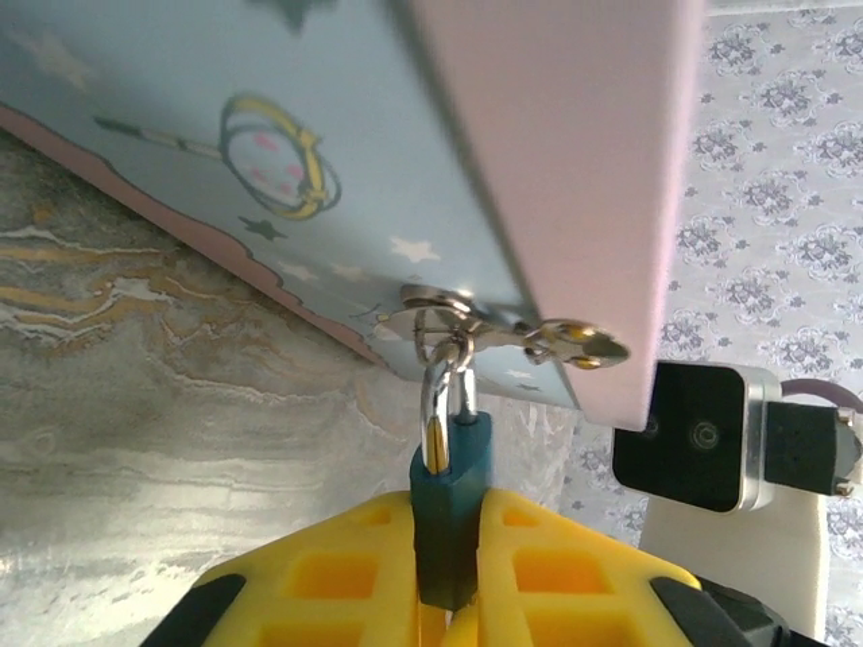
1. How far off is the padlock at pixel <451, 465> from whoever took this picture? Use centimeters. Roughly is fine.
About 8 centimeters from the camera.
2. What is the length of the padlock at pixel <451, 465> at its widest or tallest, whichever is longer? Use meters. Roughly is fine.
I'd say 0.04 meters.
